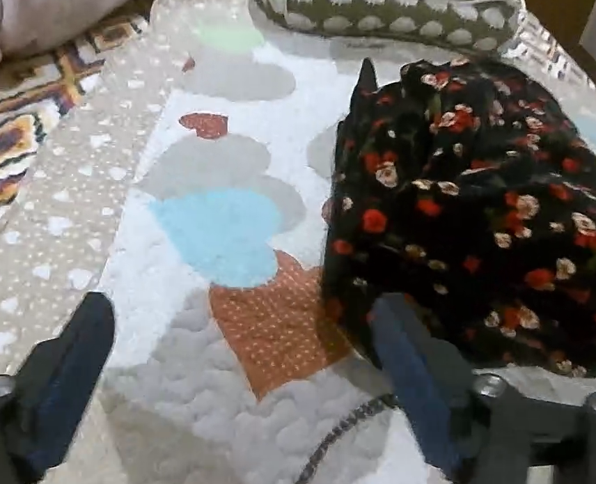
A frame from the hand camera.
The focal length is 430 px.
Relative to the camera, the surface at (254, 254) is deeper than the surface at (126, 365) by 3 in.
The estimated depth of the surface at (132, 464) from the camera is 7 in.
By my estimate, the surface at (347, 313) is 10 in from the camera.
